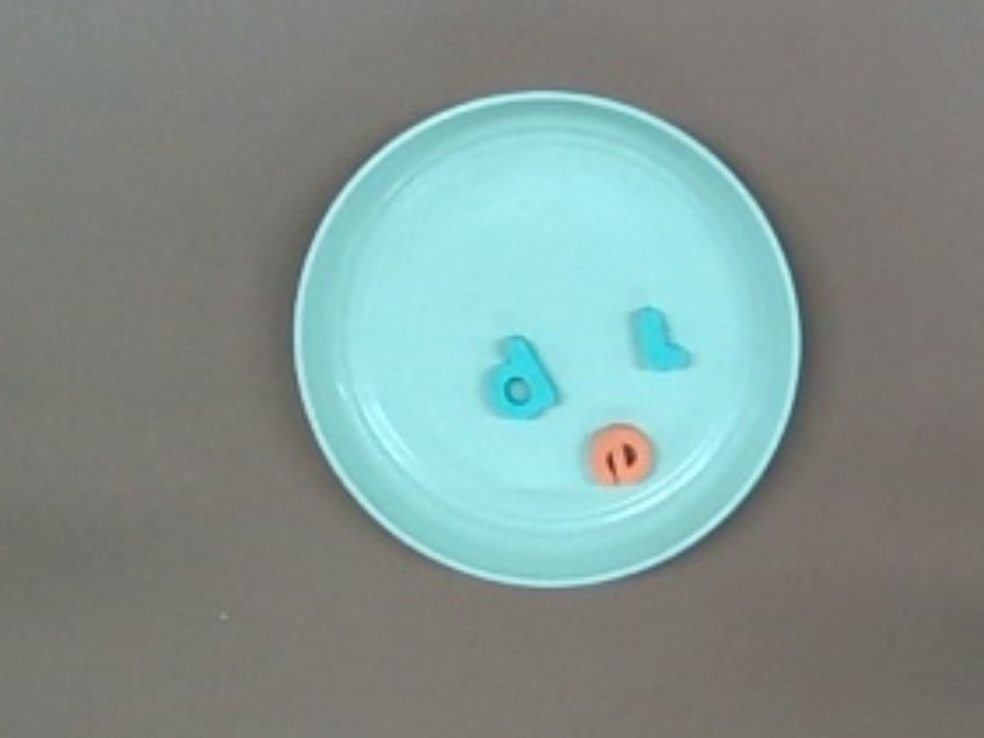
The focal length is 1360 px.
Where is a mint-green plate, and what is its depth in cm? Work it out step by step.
Pixel: (534, 218)
Endpoints: (369, 162), (723, 516)
Apparent size = sqrt((723 - 369)^2 + (516 - 162)^2) = 501 px
True size: about 19.8 cm
Depth = focal length * true size / apparent size = 1360 * 19.8 / 501 = 53.7 cm
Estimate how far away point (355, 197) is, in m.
0.524
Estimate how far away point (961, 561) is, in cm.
57.7
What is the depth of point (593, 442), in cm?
55.9
